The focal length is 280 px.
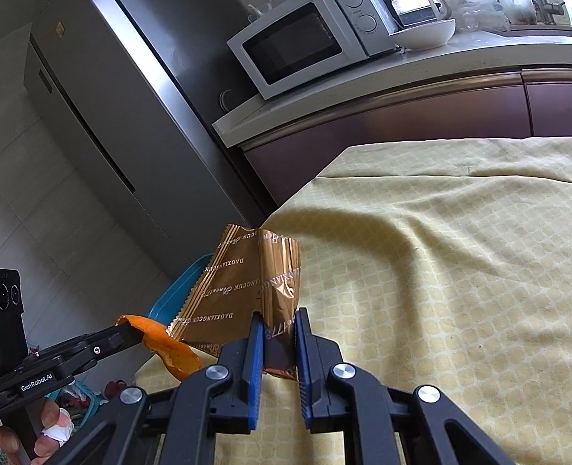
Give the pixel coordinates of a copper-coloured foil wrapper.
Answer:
(252, 282)

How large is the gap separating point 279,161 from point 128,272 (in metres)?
1.197

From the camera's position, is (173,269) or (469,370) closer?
(469,370)

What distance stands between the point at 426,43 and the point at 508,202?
0.515m

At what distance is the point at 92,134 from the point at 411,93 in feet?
3.709

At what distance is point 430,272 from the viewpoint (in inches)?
7.01

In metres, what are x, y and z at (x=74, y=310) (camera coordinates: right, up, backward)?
(-1.137, -0.399, -1.135)

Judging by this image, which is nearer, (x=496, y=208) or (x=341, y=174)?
(x=496, y=208)

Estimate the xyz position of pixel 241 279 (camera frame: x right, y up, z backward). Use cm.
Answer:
(-2.3, -2.4, -14.3)

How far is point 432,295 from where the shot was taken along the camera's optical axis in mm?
163

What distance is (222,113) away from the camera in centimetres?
78.0

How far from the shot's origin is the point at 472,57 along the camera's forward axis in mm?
336

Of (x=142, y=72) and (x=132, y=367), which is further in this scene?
(x=132, y=367)

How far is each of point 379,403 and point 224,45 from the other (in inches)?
41.48

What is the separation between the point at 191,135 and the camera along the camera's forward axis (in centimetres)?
69.6

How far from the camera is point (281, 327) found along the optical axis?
0.357 feet

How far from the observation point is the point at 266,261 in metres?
0.118

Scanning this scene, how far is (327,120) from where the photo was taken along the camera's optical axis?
0.581 metres
